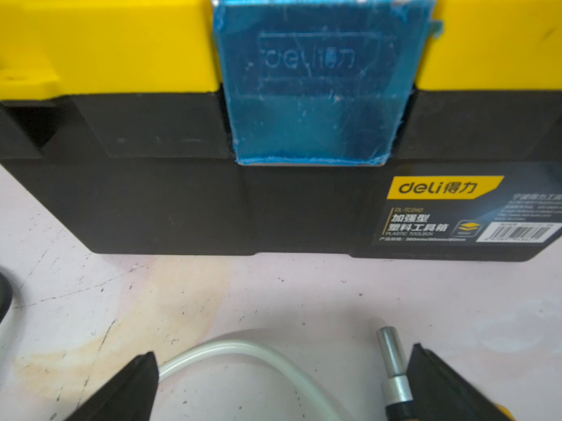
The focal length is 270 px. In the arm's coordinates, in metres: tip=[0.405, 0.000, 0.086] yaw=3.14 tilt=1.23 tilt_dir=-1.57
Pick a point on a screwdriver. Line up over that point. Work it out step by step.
Screwdriver: pixel (389, 352)
Spot straight below the gripper: (282, 409)
Error right in the picture ≈ 0.060 m
Error up in the picture ≈ 0.022 m
Picture right, in the arm's axes = (cos(yaw), sin(yaw)) = (cos(3.14), sin(3.14)) = (-1.000, 0.002)
Picture up, in the arm's axes = (-sin(yaw), cos(yaw)) = (-0.002, -1.000)
Move = error right · picture right + error up · picture up = 0.060 · (-1.000, 0.002) + 0.022 · (-0.002, -1.000) = (-0.060, -0.022) m
New position = tip + move = (0.405, 0.000) + (-0.060, -0.022) = (0.345, -0.022) m
Distance to move = √((-0.060)² + (-0.022)²) = 0.064 m
Lined up already (within 0.02 m)? 0.064 ≥ 0.02, so no
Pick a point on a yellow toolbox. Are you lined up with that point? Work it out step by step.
Yellow toolbox: pixel (107, 42)
Spot straight below the gripper: (282, 409)
Error right in the picture ≈ -0.054 m
Error up in the picture ≈ 0.064 m
Picture right, in the arm's axes = (cos(yaw), sin(yaw)) = (cos(3.14), sin(3.14)) = (-1.000, 0.002)
Picture up, in the arm's axes = (-sin(yaw), cos(yaw)) = (-0.002, -1.000)
Move = error right · picture right + error up · picture up = -0.054 · (-1.000, 0.002) + 0.064 · (-0.002, -1.000) = (0.054, -0.064) m
New position = tip + move = (0.405, 0.000) + (0.054, -0.064) = (0.459, -0.064) m
Distance to move = √(0.054² + (-0.064)²) = 0.084 m
Lined up (within 0.02 m)? 0.084 ≥ 0.02, so no
